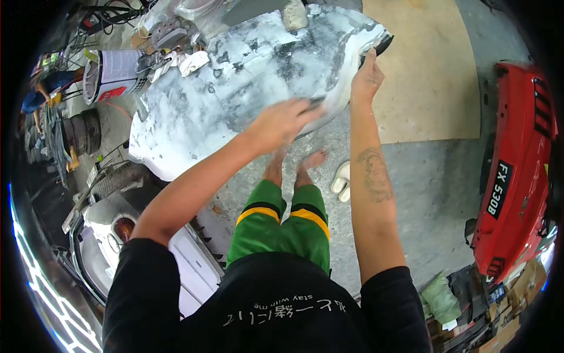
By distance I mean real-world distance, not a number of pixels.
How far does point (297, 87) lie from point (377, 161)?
229 mm

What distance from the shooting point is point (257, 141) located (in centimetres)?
30.7

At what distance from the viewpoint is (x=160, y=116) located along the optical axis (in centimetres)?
43.1

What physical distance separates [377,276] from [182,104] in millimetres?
581

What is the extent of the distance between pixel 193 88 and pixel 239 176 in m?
1.053

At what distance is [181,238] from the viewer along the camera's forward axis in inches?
48.48

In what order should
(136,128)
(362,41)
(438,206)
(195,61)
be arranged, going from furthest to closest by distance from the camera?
1. (438,206)
2. (136,128)
3. (195,61)
4. (362,41)

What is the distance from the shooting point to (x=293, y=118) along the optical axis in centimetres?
30.0

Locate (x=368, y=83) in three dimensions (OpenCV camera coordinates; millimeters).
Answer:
(160, -191, 294)

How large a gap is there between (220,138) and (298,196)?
1.558 feet

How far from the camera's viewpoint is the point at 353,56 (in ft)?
1.006

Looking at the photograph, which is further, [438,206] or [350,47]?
[438,206]

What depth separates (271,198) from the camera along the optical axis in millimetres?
739

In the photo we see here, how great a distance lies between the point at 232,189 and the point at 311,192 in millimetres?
841

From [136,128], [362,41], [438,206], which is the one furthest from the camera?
[438,206]

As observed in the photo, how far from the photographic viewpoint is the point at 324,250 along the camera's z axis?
0.533 meters

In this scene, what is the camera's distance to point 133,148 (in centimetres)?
51.6

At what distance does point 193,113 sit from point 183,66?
0.456 feet

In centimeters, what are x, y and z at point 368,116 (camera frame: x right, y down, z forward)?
(15.3, -12.0, 30.3)

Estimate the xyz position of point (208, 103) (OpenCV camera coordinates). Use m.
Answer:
(-0.203, -0.196, 0.399)

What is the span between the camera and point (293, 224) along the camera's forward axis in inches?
23.90

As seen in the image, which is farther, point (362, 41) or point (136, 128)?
point (136, 128)
